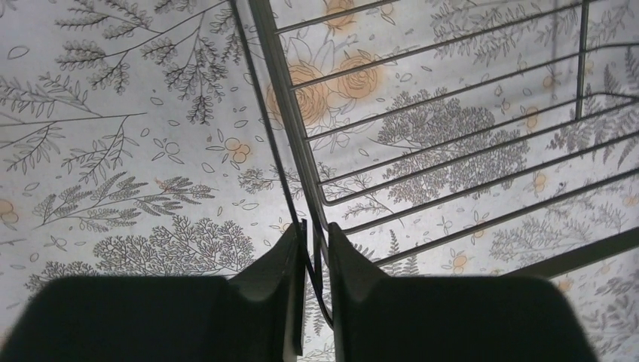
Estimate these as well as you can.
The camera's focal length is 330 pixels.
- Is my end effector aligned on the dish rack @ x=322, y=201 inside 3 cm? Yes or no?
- no
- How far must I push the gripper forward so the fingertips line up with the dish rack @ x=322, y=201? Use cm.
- Around 5.9 cm forward.
